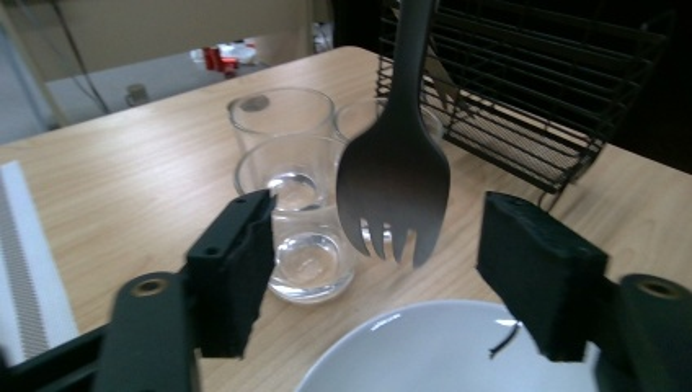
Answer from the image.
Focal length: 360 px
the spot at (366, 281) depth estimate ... 24.1 cm
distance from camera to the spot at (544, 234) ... 7.7 cm
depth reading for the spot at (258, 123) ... 27.0 cm
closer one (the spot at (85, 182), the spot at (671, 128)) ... The spot at (85, 182)
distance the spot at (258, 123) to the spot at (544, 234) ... 23.1 cm
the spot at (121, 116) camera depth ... 40.9 cm
